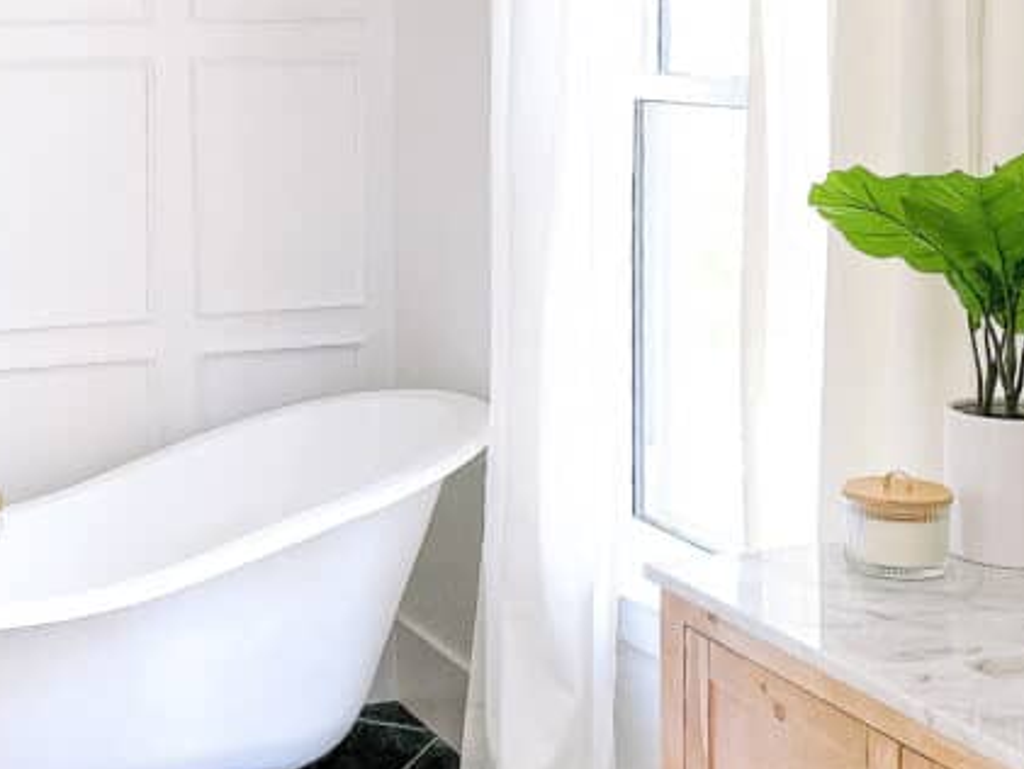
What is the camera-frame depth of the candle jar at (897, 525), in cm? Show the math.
Opposite edges: (844, 525), (951, 525)
Actual span across the view ≈ 11.5 cm
Apparent span = 951 − 844 = 107 px
Focal length ≈ 1910 px
Distance from the camera = focal length × actual span / apparent span = 1910 × 11.5 / 107 = 205.3 cm
